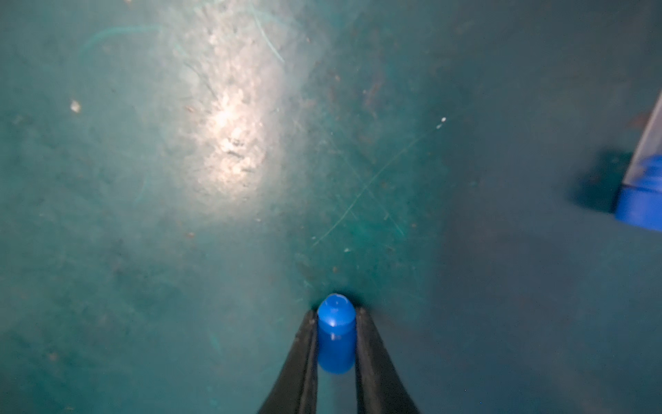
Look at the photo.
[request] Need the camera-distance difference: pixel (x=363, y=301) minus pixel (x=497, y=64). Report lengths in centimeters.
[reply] 2.3
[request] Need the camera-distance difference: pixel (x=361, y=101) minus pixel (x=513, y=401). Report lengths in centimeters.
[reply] -3.0
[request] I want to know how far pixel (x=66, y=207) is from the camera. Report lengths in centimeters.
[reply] 8.8
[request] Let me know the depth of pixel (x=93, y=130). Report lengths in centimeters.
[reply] 8.0
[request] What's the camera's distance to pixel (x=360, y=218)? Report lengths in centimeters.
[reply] 8.5
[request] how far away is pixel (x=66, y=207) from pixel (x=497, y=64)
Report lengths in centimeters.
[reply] 15.8
